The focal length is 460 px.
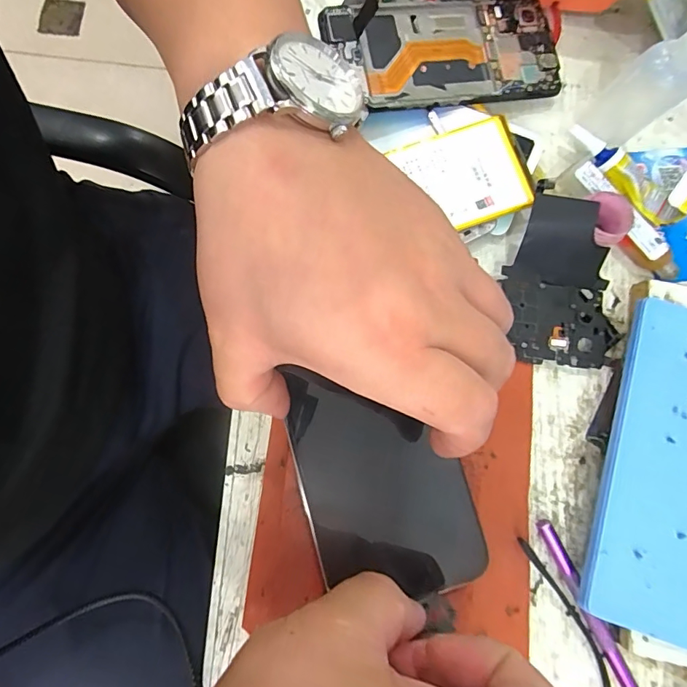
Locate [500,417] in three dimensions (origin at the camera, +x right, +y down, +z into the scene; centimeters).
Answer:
(8.8, 4.1, 27.8)

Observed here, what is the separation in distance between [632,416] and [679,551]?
67mm

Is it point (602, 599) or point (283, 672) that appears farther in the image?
point (602, 599)

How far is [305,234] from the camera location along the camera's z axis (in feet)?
0.47

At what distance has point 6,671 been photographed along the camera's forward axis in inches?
15.01

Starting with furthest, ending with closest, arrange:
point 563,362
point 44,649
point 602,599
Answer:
point 44,649 → point 563,362 → point 602,599

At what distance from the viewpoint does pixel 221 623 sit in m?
0.25

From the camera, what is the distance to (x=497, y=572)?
268 mm

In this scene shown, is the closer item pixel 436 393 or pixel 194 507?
pixel 436 393

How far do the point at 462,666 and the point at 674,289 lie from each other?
0.778 ft

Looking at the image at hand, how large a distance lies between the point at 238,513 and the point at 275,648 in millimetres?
110

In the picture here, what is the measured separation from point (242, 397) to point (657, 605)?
9.12 inches

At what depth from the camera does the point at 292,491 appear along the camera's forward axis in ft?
0.76

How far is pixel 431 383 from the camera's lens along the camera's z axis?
0.16m

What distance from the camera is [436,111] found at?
286 mm

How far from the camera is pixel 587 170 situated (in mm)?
286

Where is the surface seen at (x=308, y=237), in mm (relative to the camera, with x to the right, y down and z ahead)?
(-12, -35, 144)

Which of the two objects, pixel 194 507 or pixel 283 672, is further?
pixel 194 507

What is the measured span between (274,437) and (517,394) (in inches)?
5.67

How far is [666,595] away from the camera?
0.26 metres

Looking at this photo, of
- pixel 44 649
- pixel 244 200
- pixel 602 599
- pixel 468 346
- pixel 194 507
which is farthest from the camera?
pixel 194 507

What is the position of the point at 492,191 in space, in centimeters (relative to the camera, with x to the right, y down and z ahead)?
(8.8, -9.4, 27.9)

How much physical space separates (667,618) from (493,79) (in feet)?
1.03
